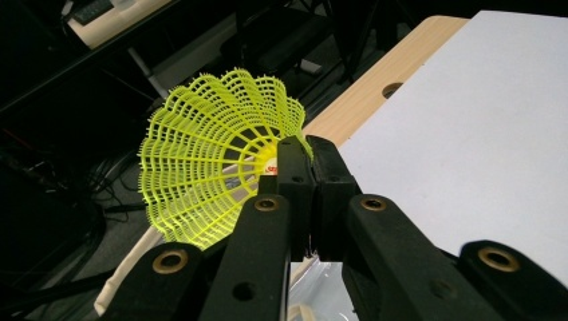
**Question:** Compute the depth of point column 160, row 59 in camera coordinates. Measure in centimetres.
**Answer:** The range from the camera to point column 160, row 59 is 139.1 centimetres.

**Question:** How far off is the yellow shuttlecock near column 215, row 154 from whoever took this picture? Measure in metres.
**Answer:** The z-distance from the camera to the yellow shuttlecock near column 215, row 154 is 0.170 metres.

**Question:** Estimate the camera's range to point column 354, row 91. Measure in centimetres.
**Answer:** The depth of point column 354, row 91 is 55.3 centimetres.

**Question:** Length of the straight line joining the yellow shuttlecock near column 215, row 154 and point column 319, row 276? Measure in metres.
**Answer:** Measured point to point, the yellow shuttlecock near column 215, row 154 and point column 319, row 276 are 0.231 metres apart.

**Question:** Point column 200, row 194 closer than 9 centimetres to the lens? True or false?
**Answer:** false

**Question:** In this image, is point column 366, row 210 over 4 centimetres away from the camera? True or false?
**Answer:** true

